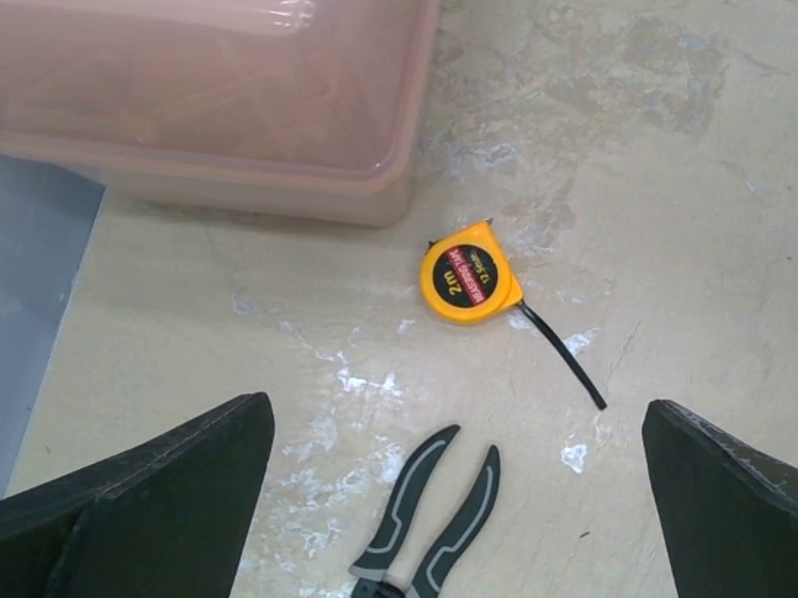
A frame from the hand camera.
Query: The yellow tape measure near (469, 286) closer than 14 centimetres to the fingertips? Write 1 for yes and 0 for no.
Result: 0
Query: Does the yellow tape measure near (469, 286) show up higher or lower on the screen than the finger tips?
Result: higher
